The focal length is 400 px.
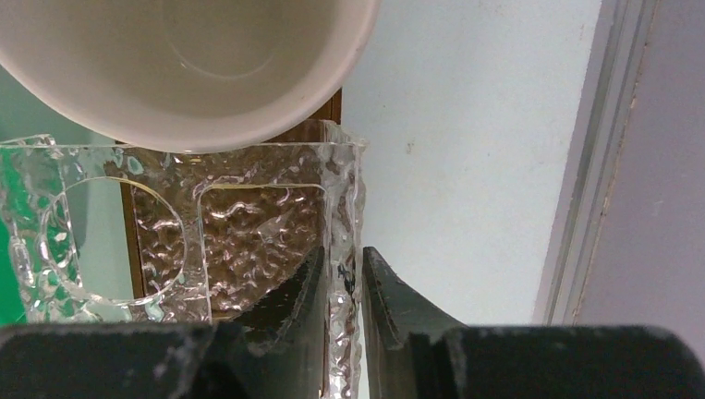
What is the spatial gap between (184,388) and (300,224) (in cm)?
16.2

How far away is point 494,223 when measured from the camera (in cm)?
25.1

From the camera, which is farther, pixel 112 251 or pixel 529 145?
pixel 529 145

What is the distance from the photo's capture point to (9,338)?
0.109 ft

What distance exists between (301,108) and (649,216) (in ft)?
0.981

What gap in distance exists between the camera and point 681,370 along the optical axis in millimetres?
32

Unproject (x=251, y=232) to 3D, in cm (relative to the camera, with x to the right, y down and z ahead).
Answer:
(-4.8, 1.6, 18.8)

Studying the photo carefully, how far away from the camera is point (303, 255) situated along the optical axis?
197 millimetres

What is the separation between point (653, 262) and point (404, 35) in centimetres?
23.7

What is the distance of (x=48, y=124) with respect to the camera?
0.613ft

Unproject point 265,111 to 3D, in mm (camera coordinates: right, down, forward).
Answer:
(-20, -20, 89)

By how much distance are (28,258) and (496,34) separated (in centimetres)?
22.8

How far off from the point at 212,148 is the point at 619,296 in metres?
0.333

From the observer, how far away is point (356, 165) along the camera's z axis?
11.5cm

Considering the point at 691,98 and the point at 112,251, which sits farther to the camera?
the point at 691,98

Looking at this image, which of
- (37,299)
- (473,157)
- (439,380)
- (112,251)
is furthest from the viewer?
(473,157)

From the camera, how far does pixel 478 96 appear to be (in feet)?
0.742

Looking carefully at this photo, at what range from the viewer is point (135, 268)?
0.614ft

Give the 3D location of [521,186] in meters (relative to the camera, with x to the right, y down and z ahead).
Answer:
(0.104, -0.008, 0.248)

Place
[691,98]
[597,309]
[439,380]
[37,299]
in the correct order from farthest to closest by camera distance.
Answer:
[597,309] > [691,98] > [37,299] > [439,380]

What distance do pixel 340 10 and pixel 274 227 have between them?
12.0 cm

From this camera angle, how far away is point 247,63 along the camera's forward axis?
0.566 ft

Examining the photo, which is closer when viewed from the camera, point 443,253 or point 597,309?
point 443,253
